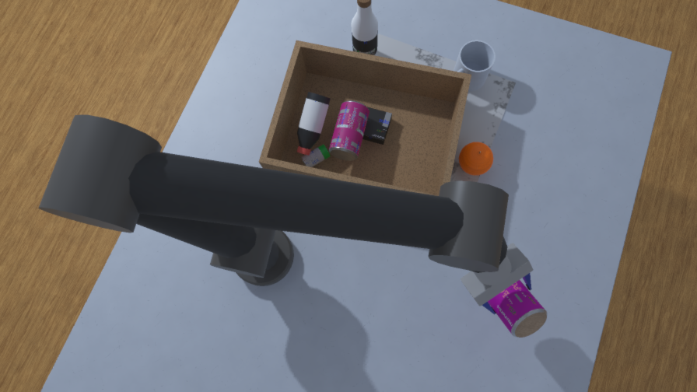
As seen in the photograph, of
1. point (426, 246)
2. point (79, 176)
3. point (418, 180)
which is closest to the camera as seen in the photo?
point (79, 176)

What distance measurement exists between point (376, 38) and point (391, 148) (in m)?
0.254

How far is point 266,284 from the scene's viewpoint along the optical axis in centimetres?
105.7

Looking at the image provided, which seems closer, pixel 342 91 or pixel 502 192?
pixel 502 192

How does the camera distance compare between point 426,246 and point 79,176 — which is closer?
point 79,176

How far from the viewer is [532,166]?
3.722 ft

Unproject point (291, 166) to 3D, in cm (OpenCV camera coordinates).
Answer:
(-12.0, -6.1, 102.9)

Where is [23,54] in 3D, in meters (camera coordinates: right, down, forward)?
(-1.496, -0.654, 2.249)

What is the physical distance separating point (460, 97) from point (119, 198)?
74.2cm

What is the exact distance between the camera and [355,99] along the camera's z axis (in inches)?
46.93

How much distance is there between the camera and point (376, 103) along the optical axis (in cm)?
118.7

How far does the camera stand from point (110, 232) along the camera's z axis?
6.587 ft

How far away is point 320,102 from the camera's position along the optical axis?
107.5 cm

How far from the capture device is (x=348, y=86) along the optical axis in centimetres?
120.2

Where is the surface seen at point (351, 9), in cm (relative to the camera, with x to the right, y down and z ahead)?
(0.7, -48.3, 126.5)

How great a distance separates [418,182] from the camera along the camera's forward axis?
113.0 cm

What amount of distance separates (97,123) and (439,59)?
874 millimetres

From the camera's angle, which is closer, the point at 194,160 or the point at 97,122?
the point at 97,122

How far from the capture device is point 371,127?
1.138 metres

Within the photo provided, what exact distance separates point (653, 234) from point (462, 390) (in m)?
1.342

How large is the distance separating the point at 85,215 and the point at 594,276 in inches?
39.05

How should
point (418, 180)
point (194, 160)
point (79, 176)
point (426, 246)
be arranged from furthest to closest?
1. point (418, 180)
2. point (426, 246)
3. point (194, 160)
4. point (79, 176)

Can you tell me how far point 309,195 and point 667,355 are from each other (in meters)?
1.792
